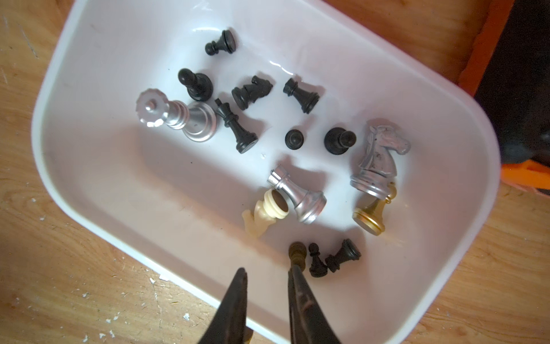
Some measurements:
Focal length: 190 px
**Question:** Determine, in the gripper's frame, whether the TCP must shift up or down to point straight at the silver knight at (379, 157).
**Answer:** It's up in the gripper's frame.

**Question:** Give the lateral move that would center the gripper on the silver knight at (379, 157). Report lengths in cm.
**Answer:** Roughly 8.2 centimetres right.

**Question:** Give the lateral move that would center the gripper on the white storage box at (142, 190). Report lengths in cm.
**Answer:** Roughly 10.7 centimetres left.

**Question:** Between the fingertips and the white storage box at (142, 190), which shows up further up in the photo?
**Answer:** In the photo, the white storage box at (142, 190) appears further up.

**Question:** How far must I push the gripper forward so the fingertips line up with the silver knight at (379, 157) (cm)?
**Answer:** Roughly 7.1 centimetres.

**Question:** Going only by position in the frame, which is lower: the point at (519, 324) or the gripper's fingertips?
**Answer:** The point at (519, 324) is lower in the frame.

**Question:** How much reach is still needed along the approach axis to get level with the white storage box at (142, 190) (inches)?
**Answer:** Close to 2.9 inches.

